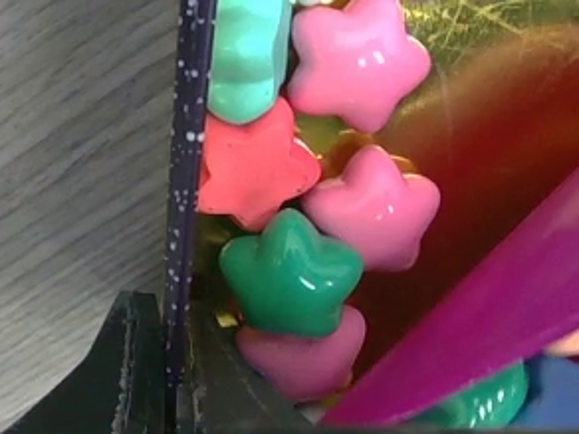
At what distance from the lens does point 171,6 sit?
0.446 ft

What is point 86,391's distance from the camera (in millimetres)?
93

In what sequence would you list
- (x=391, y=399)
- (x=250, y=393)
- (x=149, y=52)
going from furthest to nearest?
(x=149, y=52) > (x=391, y=399) > (x=250, y=393)

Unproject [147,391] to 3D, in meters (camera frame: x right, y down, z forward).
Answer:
(-0.018, 0.022, 0.098)

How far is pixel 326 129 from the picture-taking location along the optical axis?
136 mm

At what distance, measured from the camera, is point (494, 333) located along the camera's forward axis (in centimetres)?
11.3

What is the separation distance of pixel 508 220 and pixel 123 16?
0.259 feet

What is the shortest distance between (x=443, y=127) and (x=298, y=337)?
0.04m

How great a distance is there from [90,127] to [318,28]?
1.83 inches

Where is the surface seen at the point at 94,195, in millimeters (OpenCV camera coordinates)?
(-37, -4, 145)

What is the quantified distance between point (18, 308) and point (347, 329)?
6.5 cm

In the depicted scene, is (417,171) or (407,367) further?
(417,171)

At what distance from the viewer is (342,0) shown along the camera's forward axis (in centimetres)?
12.7

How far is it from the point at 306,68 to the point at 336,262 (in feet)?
0.11

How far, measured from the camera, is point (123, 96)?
0.14m

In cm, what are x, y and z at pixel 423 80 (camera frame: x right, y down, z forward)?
(2.2, -2.3, 13.7)

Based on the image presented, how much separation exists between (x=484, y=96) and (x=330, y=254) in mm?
39

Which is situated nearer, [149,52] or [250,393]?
[250,393]

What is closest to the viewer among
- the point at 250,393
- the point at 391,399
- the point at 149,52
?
the point at 250,393

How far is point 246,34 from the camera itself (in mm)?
114

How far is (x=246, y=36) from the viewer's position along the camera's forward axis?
0.11 meters

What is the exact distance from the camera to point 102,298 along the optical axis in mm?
153

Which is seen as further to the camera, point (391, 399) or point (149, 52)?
point (149, 52)
